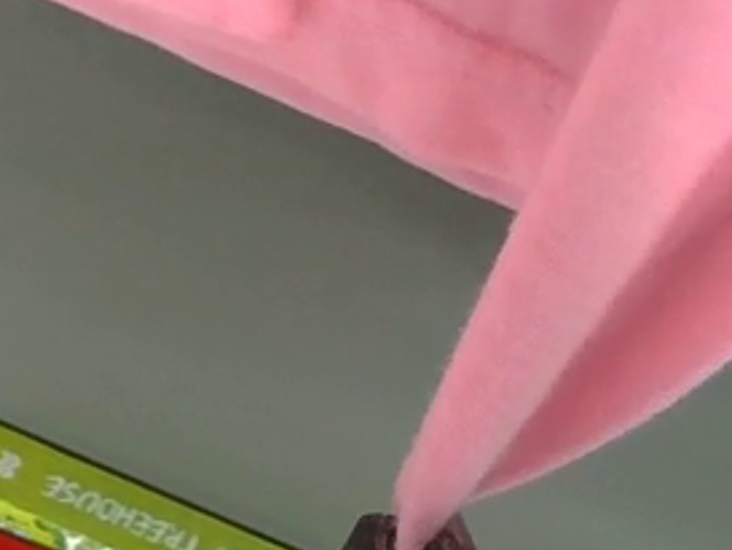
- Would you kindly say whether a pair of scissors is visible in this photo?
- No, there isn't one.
- nearer the camera? the point at x=178, y=344 or the point at x=730, y=97
- the point at x=730, y=97
- Which has the lower depth value, the point at x=631, y=261 or the point at x=277, y=12?
- the point at x=631, y=261
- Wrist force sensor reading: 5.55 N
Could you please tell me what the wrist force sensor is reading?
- The wrist force sensor is reading 5.55 N.
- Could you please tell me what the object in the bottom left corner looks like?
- It is a flat-edged green item with pale printed lettering and some red at the very corner, possibly a book or a box.
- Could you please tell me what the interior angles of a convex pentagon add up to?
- They add up to 540 degrees.
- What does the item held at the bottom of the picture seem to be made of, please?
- It seems to be made of soft fabric.
- How far from the camera would you say the point at x=231, y=264 is?
- around 228 mm
- 54 mm — is the cloth seen at x=714, y=81 closer than that to the camera?
- no
